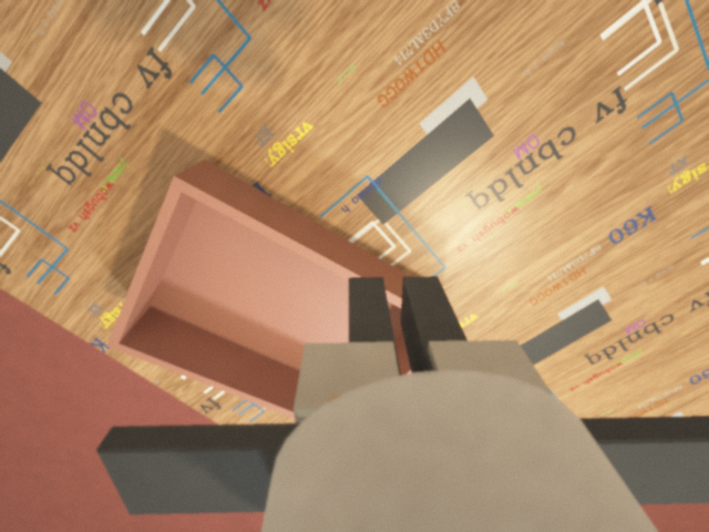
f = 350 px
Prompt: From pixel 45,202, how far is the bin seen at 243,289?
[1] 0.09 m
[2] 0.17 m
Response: 2

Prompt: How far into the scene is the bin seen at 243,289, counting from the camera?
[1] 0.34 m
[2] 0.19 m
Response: 1

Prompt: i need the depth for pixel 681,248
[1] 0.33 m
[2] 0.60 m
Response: 1

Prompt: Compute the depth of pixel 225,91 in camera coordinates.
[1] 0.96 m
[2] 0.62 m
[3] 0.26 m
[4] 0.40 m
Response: 3

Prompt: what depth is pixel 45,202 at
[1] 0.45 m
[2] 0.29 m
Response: 2

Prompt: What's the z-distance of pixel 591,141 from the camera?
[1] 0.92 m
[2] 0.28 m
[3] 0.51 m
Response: 2

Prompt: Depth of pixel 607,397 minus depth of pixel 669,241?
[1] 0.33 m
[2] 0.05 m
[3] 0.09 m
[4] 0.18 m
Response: 3

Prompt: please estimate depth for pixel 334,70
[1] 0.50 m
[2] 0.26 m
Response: 2

